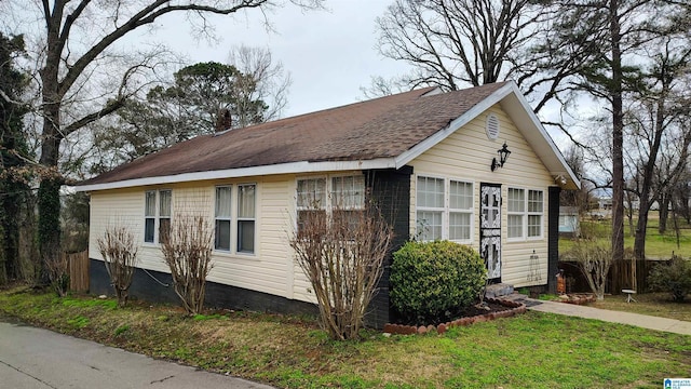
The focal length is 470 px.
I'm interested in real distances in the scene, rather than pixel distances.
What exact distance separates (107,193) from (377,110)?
31.3ft

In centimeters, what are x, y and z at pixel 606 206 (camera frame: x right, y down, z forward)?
(1360, 65, 2436)

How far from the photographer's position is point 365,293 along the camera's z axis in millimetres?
6516

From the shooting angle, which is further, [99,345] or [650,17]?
[650,17]

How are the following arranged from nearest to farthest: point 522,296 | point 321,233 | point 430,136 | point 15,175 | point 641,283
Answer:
point 321,233
point 430,136
point 522,296
point 641,283
point 15,175

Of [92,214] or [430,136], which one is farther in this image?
[92,214]

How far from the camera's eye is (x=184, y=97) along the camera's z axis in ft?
93.5

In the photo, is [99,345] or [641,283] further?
[641,283]

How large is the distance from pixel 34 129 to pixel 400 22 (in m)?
18.5

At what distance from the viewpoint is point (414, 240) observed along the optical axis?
770cm

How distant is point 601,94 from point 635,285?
8.11m

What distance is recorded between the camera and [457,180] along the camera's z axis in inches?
352

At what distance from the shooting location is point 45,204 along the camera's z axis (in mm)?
16547

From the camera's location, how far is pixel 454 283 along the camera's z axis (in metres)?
7.20

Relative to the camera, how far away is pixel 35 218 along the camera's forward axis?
19.2m

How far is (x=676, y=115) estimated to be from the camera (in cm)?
1247

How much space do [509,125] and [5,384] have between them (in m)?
10.0

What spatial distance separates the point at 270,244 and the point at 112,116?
20081mm

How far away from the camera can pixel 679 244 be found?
88.9 ft

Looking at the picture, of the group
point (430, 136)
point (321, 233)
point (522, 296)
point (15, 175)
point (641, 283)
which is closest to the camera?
point (321, 233)

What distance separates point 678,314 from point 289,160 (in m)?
8.79

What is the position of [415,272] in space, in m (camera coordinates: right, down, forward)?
(1.05, 1.18, 7.02)

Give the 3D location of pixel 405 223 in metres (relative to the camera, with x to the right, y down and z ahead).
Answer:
(0.96, 0.46, 7.48)
